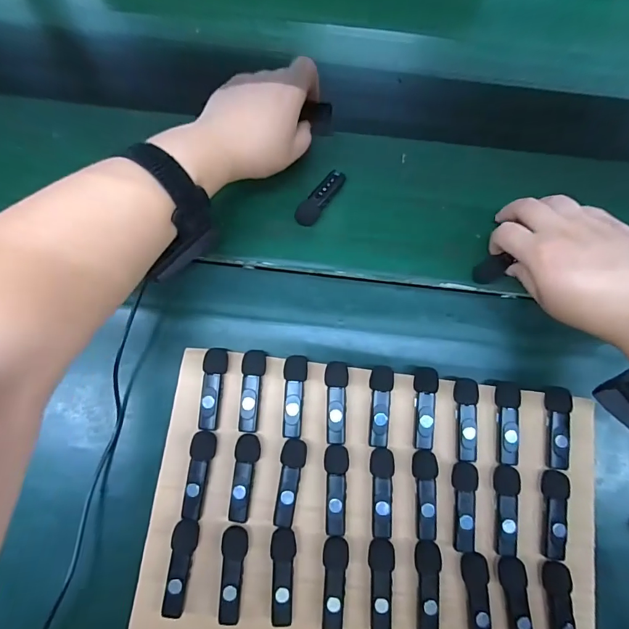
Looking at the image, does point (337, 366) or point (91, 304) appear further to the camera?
point (337, 366)

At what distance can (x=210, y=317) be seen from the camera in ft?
1.170

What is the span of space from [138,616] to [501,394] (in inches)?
13.00

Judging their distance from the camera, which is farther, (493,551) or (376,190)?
(376,190)

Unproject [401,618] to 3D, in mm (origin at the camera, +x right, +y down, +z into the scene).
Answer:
(66, 232, 307)

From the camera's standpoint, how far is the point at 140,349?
0.342 metres

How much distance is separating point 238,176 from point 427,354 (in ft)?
0.707

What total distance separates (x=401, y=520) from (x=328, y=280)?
21.0 cm

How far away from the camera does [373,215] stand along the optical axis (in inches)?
15.50

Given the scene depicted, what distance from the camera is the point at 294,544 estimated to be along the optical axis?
0.307 m

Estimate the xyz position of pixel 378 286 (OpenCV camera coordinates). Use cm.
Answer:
(5.8, -2.6, 36.5)

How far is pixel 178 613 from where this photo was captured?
297mm

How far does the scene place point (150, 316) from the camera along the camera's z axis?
0.344m

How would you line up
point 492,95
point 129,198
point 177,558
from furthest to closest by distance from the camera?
1. point 492,95
2. point 177,558
3. point 129,198

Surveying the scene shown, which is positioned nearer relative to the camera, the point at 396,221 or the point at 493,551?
the point at 493,551

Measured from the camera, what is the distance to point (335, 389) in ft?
1.087

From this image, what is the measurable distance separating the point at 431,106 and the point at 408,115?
0.146ft

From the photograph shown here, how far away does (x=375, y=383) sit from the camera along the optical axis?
330mm

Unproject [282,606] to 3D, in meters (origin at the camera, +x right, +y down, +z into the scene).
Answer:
(-0.023, 0.215, 0.294)

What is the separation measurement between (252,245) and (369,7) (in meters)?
0.430

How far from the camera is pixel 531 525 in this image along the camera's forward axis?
0.322 m

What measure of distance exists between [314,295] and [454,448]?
0.571 ft

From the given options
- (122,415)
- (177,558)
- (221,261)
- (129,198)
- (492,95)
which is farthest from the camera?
(492,95)
